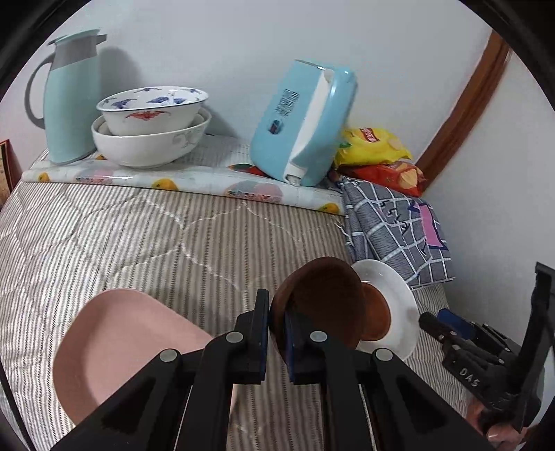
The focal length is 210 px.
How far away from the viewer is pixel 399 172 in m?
0.346

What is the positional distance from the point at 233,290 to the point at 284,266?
2.77 inches

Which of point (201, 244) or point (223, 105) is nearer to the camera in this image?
point (201, 244)

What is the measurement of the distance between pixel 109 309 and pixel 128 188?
0.611 ft

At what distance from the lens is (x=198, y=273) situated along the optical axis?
21.8 cm

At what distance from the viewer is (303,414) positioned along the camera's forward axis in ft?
0.522

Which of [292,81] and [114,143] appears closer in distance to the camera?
[114,143]

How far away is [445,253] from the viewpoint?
1.107ft

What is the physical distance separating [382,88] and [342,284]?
1.522ft

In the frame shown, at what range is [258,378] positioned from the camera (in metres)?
0.063

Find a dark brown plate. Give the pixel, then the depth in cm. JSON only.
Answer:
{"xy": [323, 298], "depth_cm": 13.2}

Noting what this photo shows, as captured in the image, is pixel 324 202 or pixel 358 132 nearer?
pixel 324 202

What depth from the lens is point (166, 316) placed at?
5.84 inches

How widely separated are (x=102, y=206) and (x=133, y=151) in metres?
0.088

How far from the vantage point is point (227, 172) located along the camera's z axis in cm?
29.5

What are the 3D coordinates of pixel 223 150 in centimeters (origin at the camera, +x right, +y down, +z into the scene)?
(-9.4, -16.9, 36.2)

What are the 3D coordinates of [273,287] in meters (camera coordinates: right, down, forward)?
(-0.001, 0.052, 0.235)

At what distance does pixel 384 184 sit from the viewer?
0.365 m

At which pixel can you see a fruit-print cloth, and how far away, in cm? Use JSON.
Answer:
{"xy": [194, 177], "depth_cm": 26.2}

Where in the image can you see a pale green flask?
(69, 101)
